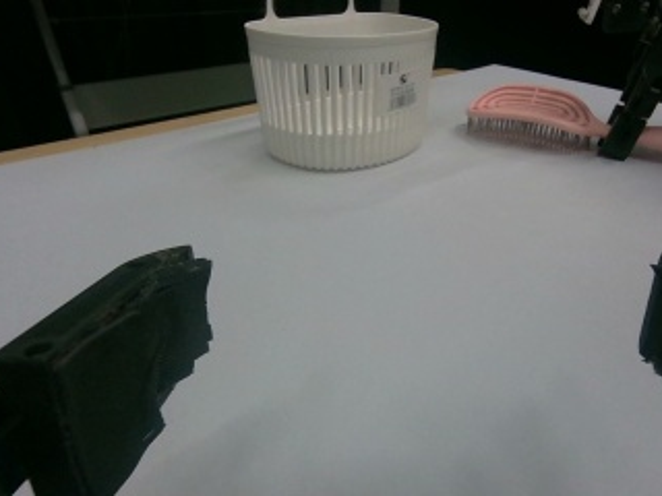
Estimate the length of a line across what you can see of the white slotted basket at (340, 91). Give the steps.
Actual size ≈ 13.8 cm
Edges: (255, 85), (429, 85)
Apparent size = 429 - 255 = 174 px
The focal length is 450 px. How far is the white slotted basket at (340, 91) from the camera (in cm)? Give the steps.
Distance from the camera = focal length * actual size / apparent size = 450 * 13.8 / 174 = 35.7 cm
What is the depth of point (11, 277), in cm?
24.0
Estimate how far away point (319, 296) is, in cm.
23.4
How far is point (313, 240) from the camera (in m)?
0.278
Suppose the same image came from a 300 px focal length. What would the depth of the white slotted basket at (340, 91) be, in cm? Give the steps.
Distance from the camera = focal length * actual size / apparent size = 300 * 13.8 / 174 = 23.8 cm
